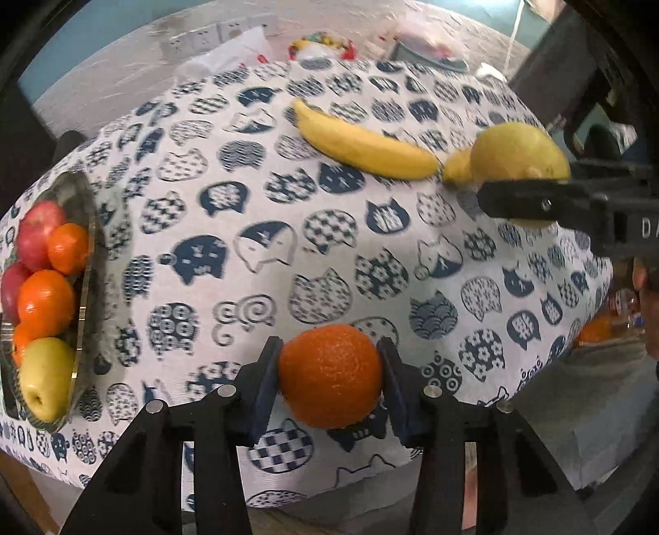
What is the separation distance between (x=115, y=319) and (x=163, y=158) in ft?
0.459

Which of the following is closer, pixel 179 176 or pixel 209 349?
pixel 209 349

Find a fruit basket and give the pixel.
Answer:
(89, 264)

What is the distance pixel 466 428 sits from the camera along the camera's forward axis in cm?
5.9

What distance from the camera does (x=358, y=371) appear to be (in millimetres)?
88

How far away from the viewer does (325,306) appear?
167 millimetres

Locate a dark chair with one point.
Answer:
(577, 74)

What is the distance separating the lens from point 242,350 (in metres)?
0.145

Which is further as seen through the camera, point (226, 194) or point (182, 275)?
point (226, 194)

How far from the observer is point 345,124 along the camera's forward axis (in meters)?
0.184

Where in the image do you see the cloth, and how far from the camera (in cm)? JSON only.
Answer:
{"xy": [288, 231], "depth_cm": 17.9}

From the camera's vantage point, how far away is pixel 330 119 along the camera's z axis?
7.18 inches

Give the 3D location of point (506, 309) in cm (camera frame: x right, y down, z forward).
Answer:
(15.0, 2.7, 17.2)

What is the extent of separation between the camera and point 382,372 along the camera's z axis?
96 mm

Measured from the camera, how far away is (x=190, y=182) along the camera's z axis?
0.168 meters

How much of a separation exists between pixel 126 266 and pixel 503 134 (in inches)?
10.32

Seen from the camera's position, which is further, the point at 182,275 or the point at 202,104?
the point at 202,104

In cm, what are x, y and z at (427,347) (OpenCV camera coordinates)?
(6.9, 4.8, 16.1)

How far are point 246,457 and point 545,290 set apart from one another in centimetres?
28.9

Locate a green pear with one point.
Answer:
(45,377)
